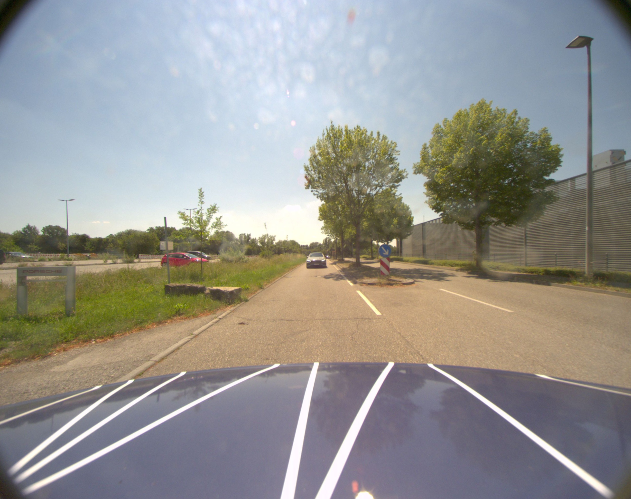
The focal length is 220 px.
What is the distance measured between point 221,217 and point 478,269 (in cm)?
1461

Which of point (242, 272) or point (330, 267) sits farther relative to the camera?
point (330, 267)

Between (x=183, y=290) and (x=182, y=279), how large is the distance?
4.23 m

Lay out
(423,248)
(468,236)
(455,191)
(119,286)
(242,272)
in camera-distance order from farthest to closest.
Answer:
1. (423,248)
2. (468,236)
3. (242,272)
4. (455,191)
5. (119,286)

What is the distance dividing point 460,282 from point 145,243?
72.9 m

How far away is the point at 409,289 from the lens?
848 centimetres

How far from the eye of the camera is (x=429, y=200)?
1590 cm

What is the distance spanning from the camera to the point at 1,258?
2557cm

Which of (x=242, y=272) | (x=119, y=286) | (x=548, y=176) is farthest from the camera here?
(x=242, y=272)

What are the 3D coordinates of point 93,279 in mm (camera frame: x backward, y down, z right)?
(-8133, 1008, -8195)

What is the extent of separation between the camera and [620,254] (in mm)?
15251

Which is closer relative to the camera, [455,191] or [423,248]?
[455,191]

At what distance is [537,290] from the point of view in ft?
25.3

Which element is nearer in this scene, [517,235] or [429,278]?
[429,278]

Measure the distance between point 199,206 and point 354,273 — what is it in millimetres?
9286

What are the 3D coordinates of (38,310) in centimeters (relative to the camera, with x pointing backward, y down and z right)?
(-544, 143, -683)

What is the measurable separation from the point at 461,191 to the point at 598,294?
7.59 metres

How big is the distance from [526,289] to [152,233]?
7696 centimetres

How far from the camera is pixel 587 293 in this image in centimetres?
674

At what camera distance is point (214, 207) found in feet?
38.3

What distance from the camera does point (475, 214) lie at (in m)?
13.2

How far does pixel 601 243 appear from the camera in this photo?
16.2 metres

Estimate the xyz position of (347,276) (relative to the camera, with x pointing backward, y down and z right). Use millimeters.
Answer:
(-13175, 1459, 1817)
